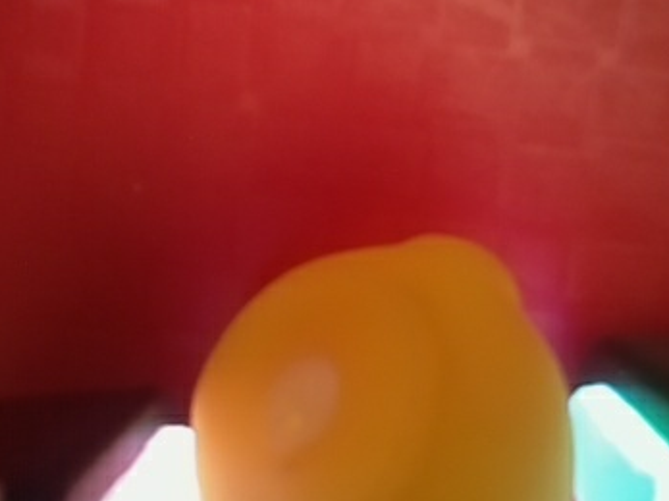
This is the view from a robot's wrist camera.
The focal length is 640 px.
how far away is point <521, 268> from the camera in this shot
Report lengths in cm. Tell me briefly.
Answer:
6.1 centimeters.
how far away is point <228, 172> from the camera in this shot
Report lengths in cm. Tell me briefly.
Answer:
6.1 centimeters.
is point <328, 31> closer than 10 centimeters to the camera
Yes or no?
Answer:
Yes
How far back from the lens is point <99, 189>? Report lengths in cm. Answer in a sentence.
Answer:
The depth is 6.3 centimeters.
Can you tell how far point <317, 172> is from the camera? Report lengths in cm. Tell me briefly.
Answer:
Looks like 6.0 centimeters.
If I drew a straight line from point <521, 268> to point <317, 172>, how long would it be? Report lengths in cm. Tell me briefly.
Answer:
roughly 2.2 centimeters
distance from camera to point <268, 137>? Report lengths in cm. Tell me briefly.
Answer:
Around 6.0 centimeters.
